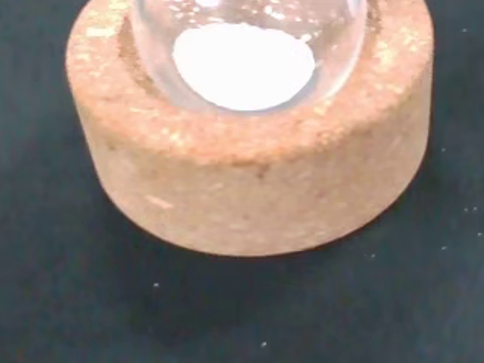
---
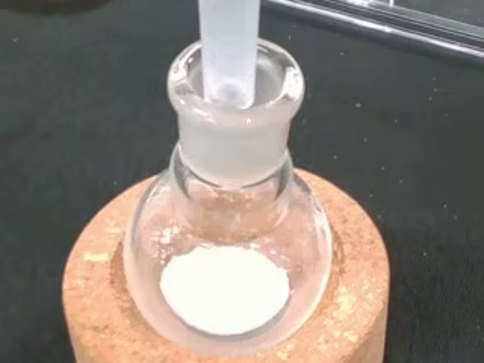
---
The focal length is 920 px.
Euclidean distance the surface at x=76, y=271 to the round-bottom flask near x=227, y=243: 3.9 centimetres
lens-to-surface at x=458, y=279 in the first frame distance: 18.6 centimetres
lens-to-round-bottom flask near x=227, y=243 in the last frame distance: 21.4 centimetres
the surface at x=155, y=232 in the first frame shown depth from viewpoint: 19.9 centimetres
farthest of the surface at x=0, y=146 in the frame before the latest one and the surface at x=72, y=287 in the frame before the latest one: the surface at x=0, y=146 in the frame before the latest one
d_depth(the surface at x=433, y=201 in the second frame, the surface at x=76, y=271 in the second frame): 5.7 centimetres
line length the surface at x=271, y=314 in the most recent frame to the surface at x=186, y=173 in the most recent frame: 4.0 centimetres
